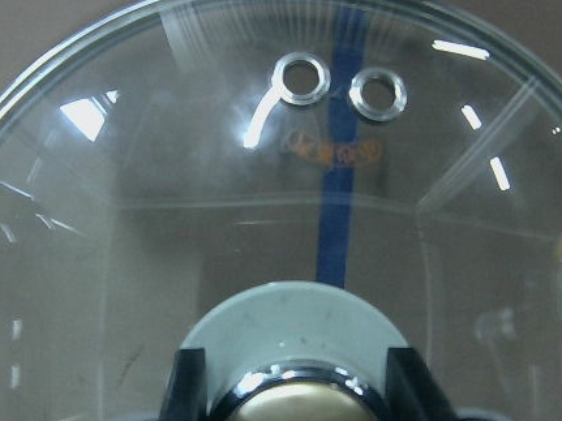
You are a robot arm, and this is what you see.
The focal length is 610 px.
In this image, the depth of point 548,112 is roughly 20 cm.
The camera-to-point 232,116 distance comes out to 19 cm.
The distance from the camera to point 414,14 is 19 cm.
